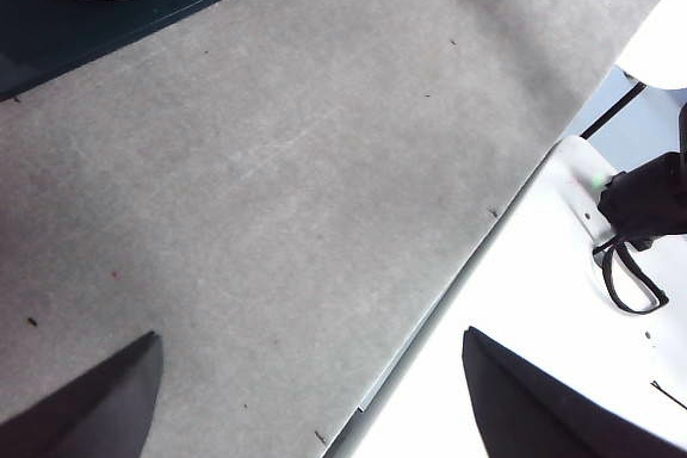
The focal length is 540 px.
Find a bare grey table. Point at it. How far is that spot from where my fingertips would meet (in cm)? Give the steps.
Where the fingertips would meet: at (318, 344), depth ≈ 12.3 cm
Bare grey table: at (282, 190), depth ≈ 34.5 cm
Ahead = object depth − fingertip depth = 34.5 − 12.3 = 22.2 cm
Right of the fingertips ≈ -2.2 cm
Down from the fingertips ≈ -4.5 cm
Distance = √(ahead² + right² + down²) = √(22.2² + (-2.2)² + (-4.5)²) = 22.8 cm
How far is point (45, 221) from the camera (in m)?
0.278
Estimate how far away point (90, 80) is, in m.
0.317
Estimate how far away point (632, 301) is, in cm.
45.1
